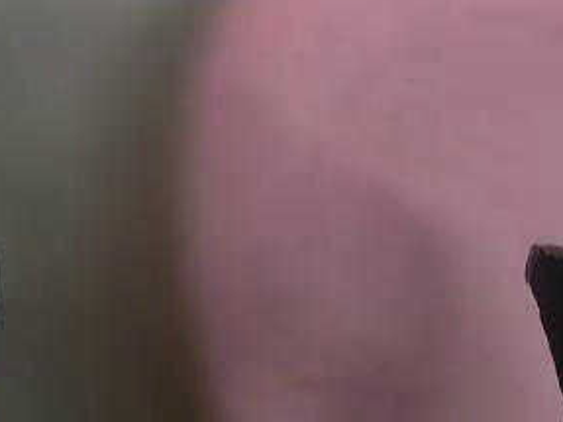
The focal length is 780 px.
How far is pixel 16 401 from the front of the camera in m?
0.091

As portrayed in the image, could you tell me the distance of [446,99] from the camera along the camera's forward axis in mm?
144

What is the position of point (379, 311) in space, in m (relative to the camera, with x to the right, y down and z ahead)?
(0.014, 0.015, 0.115)

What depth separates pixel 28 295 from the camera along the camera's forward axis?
0.099m

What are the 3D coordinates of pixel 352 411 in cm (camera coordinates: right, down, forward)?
(0.9, 2.7, 10.4)

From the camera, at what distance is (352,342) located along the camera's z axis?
0.361 feet

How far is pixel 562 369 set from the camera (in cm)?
9.9

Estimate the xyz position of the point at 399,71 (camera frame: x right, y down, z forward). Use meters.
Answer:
(0.021, -0.025, 0.142)

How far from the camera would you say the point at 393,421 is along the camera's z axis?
4.15 inches

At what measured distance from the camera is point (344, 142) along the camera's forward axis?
0.128 meters

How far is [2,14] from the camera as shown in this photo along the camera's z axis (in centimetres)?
11.8

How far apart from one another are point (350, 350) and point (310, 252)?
15 mm

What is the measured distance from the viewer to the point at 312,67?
0.132 m
